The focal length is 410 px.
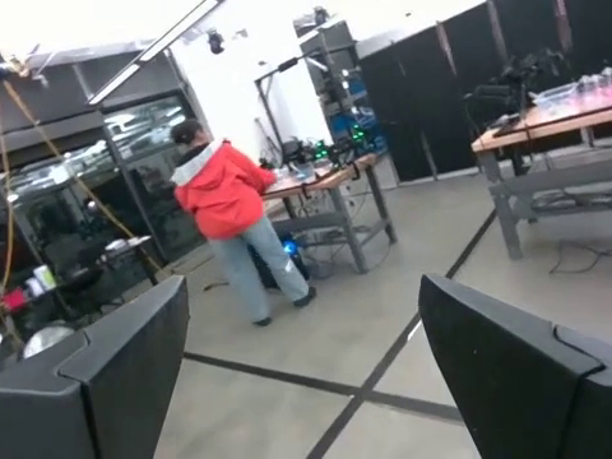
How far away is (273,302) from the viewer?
3.595 meters

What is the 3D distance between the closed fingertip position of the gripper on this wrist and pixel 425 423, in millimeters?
1965

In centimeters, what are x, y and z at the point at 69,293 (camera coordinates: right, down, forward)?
(-249.7, 68.0, 418.4)

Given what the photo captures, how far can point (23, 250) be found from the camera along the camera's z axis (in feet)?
13.331

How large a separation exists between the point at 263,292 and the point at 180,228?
2511 mm

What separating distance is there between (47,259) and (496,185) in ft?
13.561

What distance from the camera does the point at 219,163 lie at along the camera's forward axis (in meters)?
2.686

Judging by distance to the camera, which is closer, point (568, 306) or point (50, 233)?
point (568, 306)

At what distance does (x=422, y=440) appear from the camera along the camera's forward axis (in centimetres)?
174.6

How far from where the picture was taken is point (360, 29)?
451.0cm

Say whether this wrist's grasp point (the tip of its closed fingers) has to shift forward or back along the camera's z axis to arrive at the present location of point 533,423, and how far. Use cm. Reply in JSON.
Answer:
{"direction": "back", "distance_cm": 3.9}

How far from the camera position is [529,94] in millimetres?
2795

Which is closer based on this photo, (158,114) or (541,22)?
(541,22)

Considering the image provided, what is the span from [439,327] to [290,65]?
4589mm

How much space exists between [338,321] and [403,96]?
276.9 cm

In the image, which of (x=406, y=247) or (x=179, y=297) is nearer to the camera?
(x=179, y=297)

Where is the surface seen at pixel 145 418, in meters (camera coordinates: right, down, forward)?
(-0.031, 0.036, 0.077)

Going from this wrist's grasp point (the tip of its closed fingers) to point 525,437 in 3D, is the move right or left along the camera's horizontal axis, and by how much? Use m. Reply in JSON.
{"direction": "right", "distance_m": 0.035}

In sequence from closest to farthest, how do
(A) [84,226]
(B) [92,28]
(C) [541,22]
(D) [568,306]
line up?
(D) [568,306], (C) [541,22], (B) [92,28], (A) [84,226]

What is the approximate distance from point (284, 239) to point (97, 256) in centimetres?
222.2

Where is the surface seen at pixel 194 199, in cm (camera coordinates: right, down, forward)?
(-75.7, -20.3, 275.1)

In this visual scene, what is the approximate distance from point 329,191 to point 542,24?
2.265 m

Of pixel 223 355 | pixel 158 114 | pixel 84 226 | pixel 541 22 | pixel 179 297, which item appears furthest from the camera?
pixel 158 114

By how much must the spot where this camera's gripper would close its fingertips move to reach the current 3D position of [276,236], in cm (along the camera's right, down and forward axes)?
(-23.0, 3.3, 294.8)

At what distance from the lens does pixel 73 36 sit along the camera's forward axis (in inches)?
157.10

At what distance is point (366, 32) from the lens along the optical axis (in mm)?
4499

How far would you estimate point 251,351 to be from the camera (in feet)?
9.623
